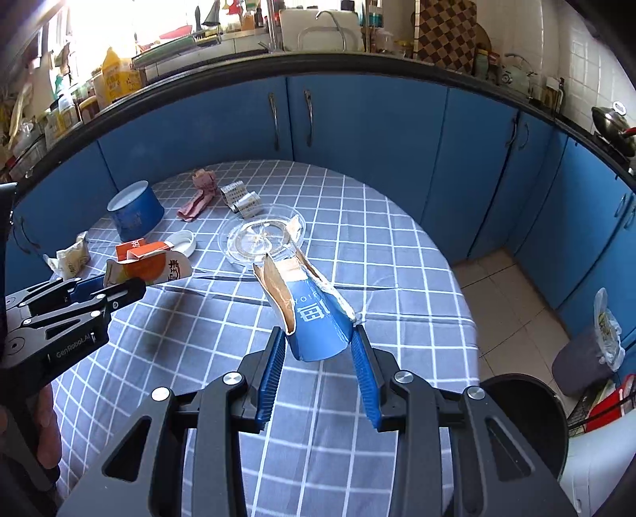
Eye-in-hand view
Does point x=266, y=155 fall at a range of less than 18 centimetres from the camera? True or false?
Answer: false
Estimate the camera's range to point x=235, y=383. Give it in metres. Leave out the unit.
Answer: 0.072
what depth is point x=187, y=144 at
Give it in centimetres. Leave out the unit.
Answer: 35.8
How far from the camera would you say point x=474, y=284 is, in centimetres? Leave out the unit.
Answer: 93.6
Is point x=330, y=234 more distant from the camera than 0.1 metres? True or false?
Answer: true
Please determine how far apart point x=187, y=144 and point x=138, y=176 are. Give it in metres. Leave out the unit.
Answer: 0.122
